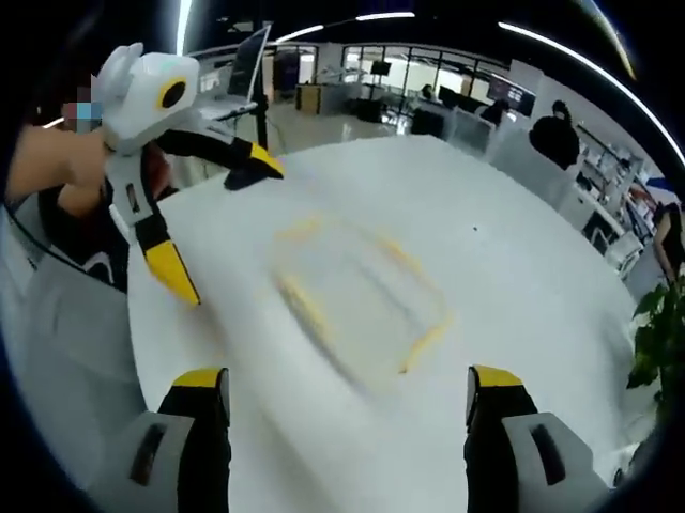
Operator: Can you tell how far the spot at <153, 237> is from the camera, in cm? Roughly is fine. Just the number.
Robot: 11
Operator: Can you tell how far the spot at <384, 281> is from the camera, in cm? Roughly is fine. Just the number.
Robot: 29
Operator: Can you tell how far the spot at <345, 98> is from the camera, in cm? Roughly is fine. Just the number.
Robot: 391
Operator: Can you tell how far the spot at <514, 218> is from the camera, in cm? Roughly is fine. Just the number.
Robot: 47
Operator: Can you tell how far the spot at <298, 353> is from the camera, in cm? Roughly is fine. Just the number.
Robot: 21
Operator: Can you tell how far the spot at <401, 425> is from the camera, in cm? Roughly is fine. Just the number.
Robot: 17
